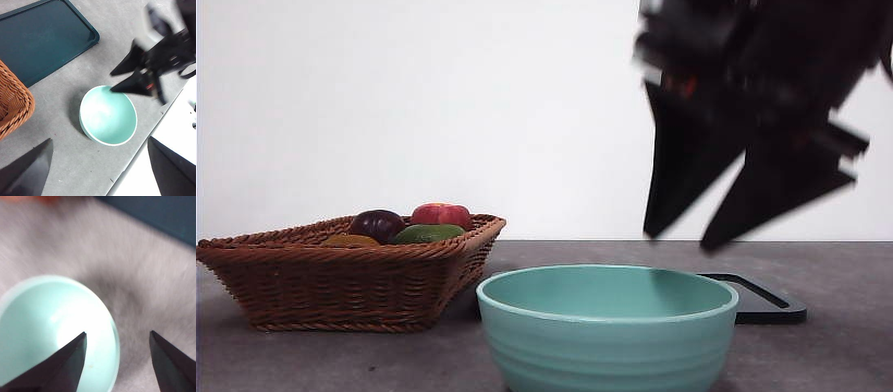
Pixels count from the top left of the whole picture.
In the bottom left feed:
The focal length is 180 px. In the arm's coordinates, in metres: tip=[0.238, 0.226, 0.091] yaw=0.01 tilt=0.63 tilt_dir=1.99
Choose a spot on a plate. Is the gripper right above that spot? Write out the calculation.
Plate: at (187, 224)
Where the gripper would land: (136, 335)
Gap right in the picture ≈ 0.055 m
Gap up in the picture ≈ 0.111 m
Picture right, in the arm's axes = (cos(yaw), sin(yaw)) = (cos(0.01), sin(0.01)) = (1.000, 0.010)
Picture up, in the arm's axes = (-sin(yaw), cos(yaw)) = (-0.010, 1.000)
Move = gap right × picture right + gap up × picture up = 0.055 × (1.000, 0.010) + 0.111 × (-0.010, 1.000) = (0.054, 0.112) m
Goal = tip + move = (0.238, 0.226) + (0.054, 0.112) = (0.292, 0.338) m
Distance to move = √(0.054² + 0.112²) = 0.124 m
Lined up (within 0.02 m)? 0.124 ≥ 0.02, so no
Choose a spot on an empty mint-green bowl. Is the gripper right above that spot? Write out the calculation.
Empty mint-green bowl: at (44, 334)
Where the gripper would land: (136, 335)
Gap right in the picture ≈ -0.103 m
Gap up in the picture ≈ -0.001 m
Picture right, in the arm's axes = (cos(yaw), sin(yaw)) = (cos(0.01), sin(0.01)) = (1.000, 0.010)
Picture up, in the arm's axes = (-sin(yaw), cos(yaw)) = (-0.010, 1.000)
Move = gap right × picture right + gap up × picture up = -0.103 × (1.000, 0.010) + (-0.001) × (-0.010, 1.000) = (-0.103, -0.002) m
Goal = tip + move = (0.238, 0.226) + (-0.103, -0.002) = (0.135, 0.224) m
Distance to move = √((-0.103)² + (-0.002)²) = 0.103 m
Lined up (within 0.02 m)? 0.103 ≥ 0.02, so no
